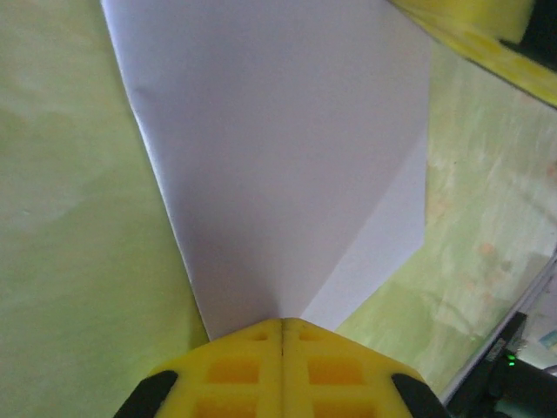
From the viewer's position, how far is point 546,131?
0.26 m

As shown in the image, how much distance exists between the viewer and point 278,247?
87 millimetres

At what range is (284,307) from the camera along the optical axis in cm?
9.5

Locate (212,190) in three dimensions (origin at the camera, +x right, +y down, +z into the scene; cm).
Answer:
(-1.3, -0.4, 6.9)

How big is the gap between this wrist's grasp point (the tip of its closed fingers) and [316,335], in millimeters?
17

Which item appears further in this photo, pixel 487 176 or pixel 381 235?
pixel 487 176

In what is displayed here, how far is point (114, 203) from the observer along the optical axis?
5.6cm

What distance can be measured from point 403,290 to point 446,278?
0.166 feet

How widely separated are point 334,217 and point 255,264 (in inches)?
1.17

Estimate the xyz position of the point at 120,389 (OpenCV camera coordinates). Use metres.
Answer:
(-0.031, 0.035, 0.066)

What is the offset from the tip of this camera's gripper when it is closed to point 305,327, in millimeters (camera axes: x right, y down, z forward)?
(5, -1, -12)

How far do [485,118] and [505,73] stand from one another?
78mm

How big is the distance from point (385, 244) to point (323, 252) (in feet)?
0.12

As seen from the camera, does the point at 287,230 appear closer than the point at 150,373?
No

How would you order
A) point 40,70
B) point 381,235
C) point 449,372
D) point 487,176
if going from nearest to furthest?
1. point 40,70
2. point 381,235
3. point 487,176
4. point 449,372

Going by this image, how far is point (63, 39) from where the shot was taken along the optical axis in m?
0.05

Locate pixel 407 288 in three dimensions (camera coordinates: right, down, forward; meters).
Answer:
(0.057, 0.035, 0.150)

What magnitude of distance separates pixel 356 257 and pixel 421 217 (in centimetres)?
4.5

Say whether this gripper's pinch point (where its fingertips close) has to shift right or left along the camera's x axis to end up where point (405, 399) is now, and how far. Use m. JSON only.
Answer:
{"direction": "right", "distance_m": 0.020}

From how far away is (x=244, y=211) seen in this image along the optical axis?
0.251ft

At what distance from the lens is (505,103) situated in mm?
178

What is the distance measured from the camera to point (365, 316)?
129mm

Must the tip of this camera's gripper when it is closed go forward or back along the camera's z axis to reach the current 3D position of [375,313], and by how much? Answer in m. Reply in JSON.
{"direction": "forward", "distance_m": 0.039}

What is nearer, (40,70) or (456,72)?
(40,70)

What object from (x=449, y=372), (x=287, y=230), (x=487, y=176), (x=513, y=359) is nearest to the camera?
(x=287, y=230)

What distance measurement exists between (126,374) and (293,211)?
0.167ft

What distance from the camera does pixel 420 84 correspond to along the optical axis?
0.373 feet
